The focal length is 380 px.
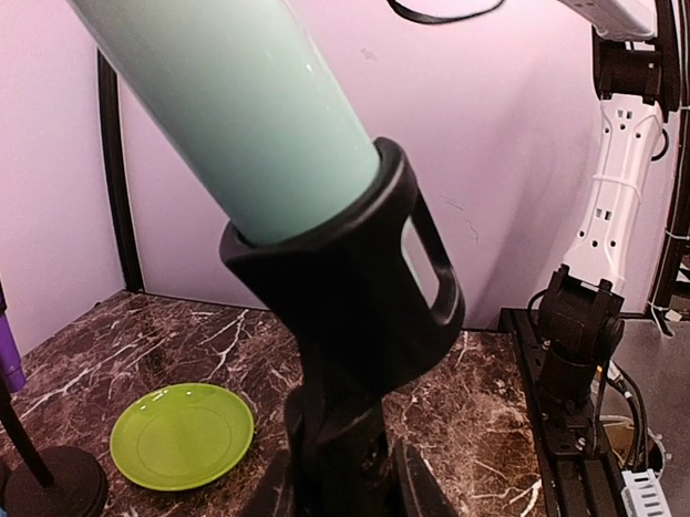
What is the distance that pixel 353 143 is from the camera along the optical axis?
61 mm

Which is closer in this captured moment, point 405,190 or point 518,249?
point 405,190

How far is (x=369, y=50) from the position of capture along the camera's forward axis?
0.49 meters

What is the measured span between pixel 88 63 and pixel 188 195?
0.34 metres

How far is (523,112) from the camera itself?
0.48 metres

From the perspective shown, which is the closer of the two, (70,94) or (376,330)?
(376,330)

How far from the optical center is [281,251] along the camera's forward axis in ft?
0.20

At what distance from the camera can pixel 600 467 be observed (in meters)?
0.27

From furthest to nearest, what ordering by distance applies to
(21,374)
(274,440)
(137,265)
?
1. (137,265)
2. (274,440)
3. (21,374)

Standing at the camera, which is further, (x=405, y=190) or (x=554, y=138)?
(x=554, y=138)

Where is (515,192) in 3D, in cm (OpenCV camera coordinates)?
(25.3, -9.9, 52.0)

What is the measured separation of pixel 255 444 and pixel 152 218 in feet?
1.73

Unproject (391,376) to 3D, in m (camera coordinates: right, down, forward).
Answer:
(0.010, 0.024, 0.074)

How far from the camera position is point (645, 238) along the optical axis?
0.49 meters

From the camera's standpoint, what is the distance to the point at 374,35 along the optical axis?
48.6cm

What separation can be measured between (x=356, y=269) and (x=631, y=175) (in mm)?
363

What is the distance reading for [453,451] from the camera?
1.055 feet

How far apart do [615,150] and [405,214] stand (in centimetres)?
35.8

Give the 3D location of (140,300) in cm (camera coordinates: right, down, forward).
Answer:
(-37.6, 7.7, 62.7)

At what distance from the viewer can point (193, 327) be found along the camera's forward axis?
1.784 ft

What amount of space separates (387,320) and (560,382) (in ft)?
1.23

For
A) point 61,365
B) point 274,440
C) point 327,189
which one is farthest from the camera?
point 61,365

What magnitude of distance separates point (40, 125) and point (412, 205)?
0.69m
